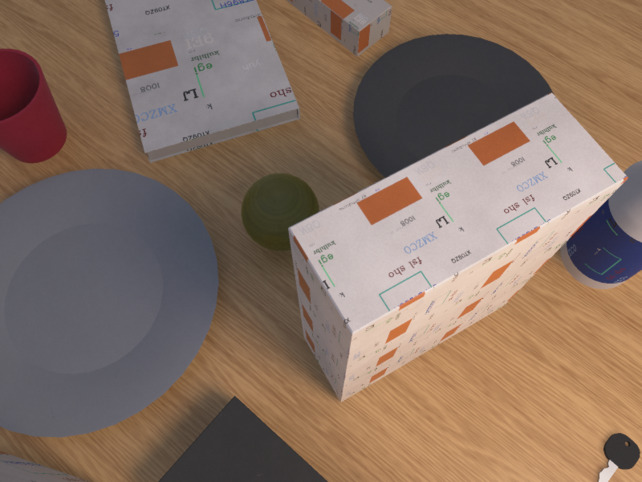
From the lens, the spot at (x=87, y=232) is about 53cm away.
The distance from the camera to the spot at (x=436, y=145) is 56cm.
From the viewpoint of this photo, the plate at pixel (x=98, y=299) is 50cm away.
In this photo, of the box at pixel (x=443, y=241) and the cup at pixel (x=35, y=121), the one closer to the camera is the box.
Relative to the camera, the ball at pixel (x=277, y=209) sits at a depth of 46cm.
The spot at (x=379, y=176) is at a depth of 55cm.
